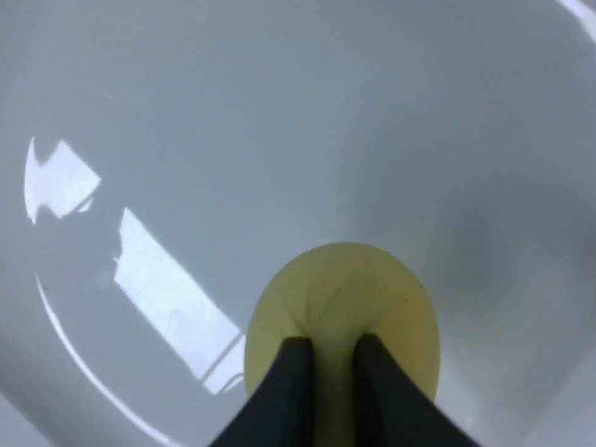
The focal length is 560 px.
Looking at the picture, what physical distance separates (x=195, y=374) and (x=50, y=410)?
0.070 m

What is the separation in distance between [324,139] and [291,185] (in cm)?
1.9

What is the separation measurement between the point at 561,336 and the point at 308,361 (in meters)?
0.100

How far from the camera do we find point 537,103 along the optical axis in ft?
0.531

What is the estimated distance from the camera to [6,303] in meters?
0.238

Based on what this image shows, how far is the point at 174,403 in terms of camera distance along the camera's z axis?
20.9cm

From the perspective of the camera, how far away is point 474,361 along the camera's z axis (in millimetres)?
169

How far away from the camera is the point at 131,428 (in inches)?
8.48

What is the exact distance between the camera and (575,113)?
0.514 ft

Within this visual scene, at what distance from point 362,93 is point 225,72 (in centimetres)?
5.2

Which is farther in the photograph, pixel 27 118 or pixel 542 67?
pixel 27 118

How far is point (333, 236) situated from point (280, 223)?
0.020 meters

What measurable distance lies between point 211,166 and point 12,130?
3.90 inches

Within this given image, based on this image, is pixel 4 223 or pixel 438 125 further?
pixel 4 223

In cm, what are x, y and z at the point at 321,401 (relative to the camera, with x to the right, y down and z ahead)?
(0.4, 3.3, 10.4)

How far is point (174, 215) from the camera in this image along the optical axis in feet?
0.691

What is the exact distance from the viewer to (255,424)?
0.267 feet

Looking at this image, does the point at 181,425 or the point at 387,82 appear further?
the point at 181,425

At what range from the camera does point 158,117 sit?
213mm

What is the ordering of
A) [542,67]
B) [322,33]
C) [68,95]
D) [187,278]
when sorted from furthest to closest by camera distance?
[68,95], [187,278], [322,33], [542,67]

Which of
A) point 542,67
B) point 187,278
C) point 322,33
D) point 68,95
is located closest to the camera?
point 542,67

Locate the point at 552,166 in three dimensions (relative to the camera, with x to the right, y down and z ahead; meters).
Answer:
(0.073, -0.016, 0.161)

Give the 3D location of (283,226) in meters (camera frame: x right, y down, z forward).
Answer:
(-0.005, 0.001, 0.194)
